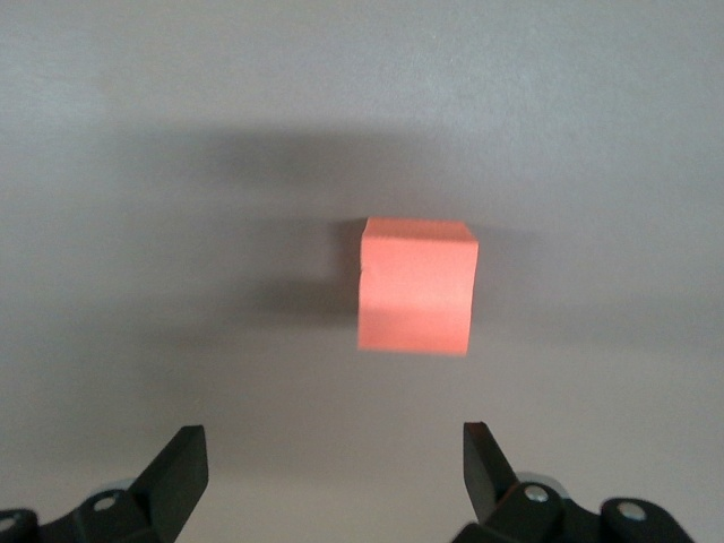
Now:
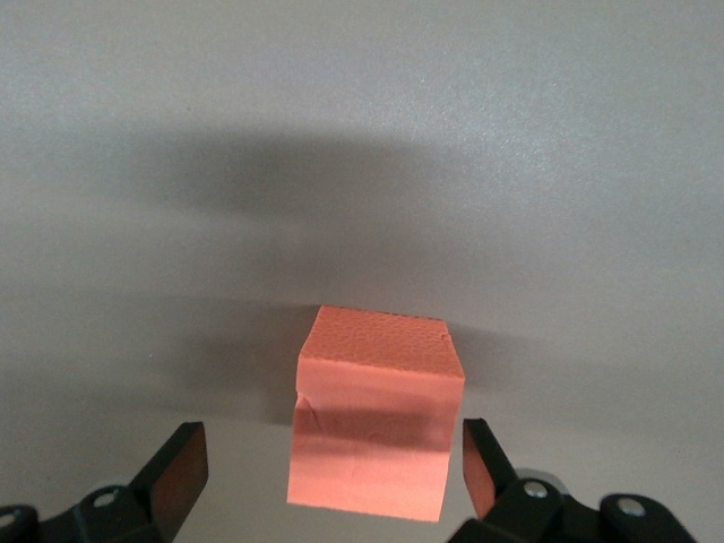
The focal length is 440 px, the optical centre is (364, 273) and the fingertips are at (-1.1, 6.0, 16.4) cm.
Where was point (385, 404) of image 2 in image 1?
[426, 265]
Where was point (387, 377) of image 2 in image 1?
[424, 246]
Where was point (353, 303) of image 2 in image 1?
[393, 214]
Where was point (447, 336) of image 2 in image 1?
[465, 228]
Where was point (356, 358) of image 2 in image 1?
[402, 237]
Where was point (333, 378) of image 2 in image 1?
[386, 250]
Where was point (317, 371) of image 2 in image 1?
[375, 246]
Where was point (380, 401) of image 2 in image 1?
[420, 263]
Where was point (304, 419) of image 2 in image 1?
[368, 280]
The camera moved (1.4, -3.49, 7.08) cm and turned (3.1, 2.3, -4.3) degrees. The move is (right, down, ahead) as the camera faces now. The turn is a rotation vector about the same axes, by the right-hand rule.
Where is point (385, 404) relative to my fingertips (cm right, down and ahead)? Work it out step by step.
Same point in image 1: (426, 265)
Lens distortion: small
Corrected for the turn = (426, 265) rotated by (-3.1, -2.3, 4.3) degrees = (408, 293)
Parallax in y = 293 - 404 = -111 px
Pixels from centre = 293 - 273 = 20 px
Depth = (focal length * move down - pixels from centre * move ahead) / parallax = (440 * (-3.49) - 20 * 7.08) / (-111) = (-1535.6 - 141.6) / (-111) = -1677.2 / (-111) = 15.1 cm
Right of the camera = (x - centre x) * depth / focal length = (385 - 364) * 15.1 / 440 = 0.7 cm
Down from the camera = (y - centre y) * depth / focal length = (404 - 273) * 15.1 / 440 = 4.5 cm
Offset = (right, down, depth) - fingertips = (0.7, 4.5, 15.1) - (-1.1, 6.0, 16.4) = (1.8, -1.5, -1.3) cm
Would closing now pinch that exact spot? maybe
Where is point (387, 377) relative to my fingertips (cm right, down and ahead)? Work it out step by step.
Same point in image 1: (424, 246)
Lens distortion: small
Corrected for the turn = (424, 246) rotated by (-3.1, -2.3, 4.3) degrees = (407, 274)
Parallax in y = 274 - 377 = -103 px
Pixels from centre = 274 - 273 = 1 px
Depth = (focal length * move down - pixels from centre * move ahead) / parallax = (440 * (-3.49) - 1 * 7.08) / (-103) = (-1535.6 - 7.08) / (-103) = -1542.68 / (-103) = 15.0 cm
Right of the camera = (x - centre x) * depth / focal length = (387 - 364) * 15.0 / 440 = 0.8 cm
Down from the camera = (y - centre y) * depth / focal length = (377 - 273) * 15.0 / 440 = 3.5 cm
Offset = (right, down, depth) - fingertips = (0.8, 3.5, 15.0) - (-1.1, 6.0, 16.4) = (1.9, -2.5, -1.4) cm
Would closing now pinch that exact spot? no
